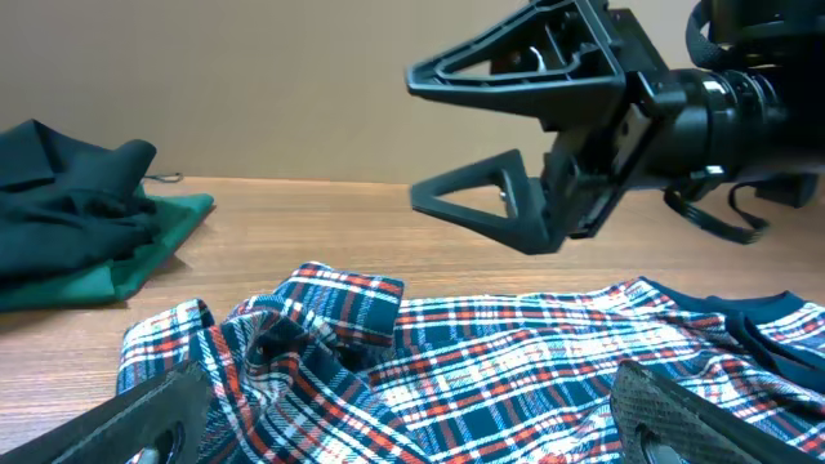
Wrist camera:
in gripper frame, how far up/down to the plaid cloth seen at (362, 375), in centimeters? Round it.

Down 15 cm.

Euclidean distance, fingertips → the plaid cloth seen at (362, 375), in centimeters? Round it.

22 cm.

